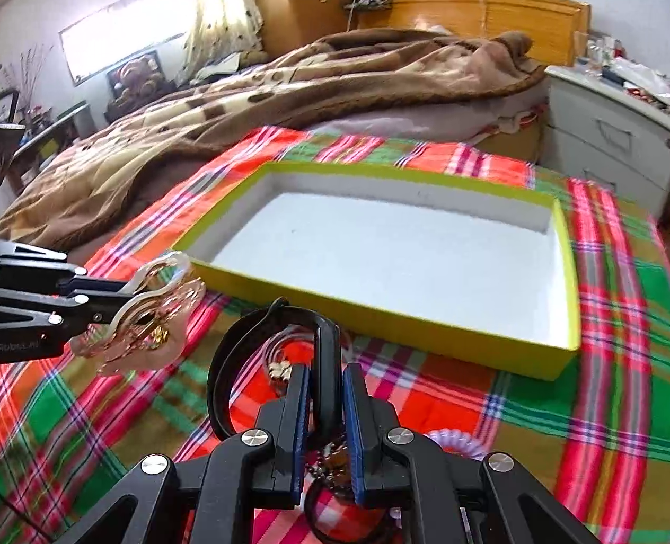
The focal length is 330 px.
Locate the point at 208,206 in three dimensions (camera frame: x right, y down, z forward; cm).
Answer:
(-14.0, -7.4, 33.8)

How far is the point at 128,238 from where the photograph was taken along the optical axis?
321 millimetres

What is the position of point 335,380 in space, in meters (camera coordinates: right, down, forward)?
(0.000, 0.039, 0.114)

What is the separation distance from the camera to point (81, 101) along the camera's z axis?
1665 mm

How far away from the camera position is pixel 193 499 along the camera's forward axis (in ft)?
0.193

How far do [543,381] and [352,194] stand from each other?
0.227 metres

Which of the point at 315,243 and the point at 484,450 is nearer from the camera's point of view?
the point at 484,450

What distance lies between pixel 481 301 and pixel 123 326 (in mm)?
213

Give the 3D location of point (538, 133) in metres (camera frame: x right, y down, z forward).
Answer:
(0.563, -0.390, 0.718)

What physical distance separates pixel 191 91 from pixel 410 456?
166.2cm

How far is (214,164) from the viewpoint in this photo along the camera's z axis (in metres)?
0.434

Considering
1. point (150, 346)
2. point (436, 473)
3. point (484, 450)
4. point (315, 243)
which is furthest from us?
point (315, 243)

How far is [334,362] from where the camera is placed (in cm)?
12.0

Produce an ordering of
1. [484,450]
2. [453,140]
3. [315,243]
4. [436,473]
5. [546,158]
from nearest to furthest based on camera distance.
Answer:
[436,473], [484,450], [315,243], [453,140], [546,158]

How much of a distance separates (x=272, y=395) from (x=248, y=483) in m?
0.114

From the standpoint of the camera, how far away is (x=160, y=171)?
0.501 m

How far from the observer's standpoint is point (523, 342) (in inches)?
5.43

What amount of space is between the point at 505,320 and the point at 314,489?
148 mm

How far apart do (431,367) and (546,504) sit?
0.412 feet

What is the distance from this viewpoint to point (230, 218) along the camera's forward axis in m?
0.290

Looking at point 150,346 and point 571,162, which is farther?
point 571,162

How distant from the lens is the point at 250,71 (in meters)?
1.465

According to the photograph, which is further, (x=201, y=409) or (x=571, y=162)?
(x=571, y=162)
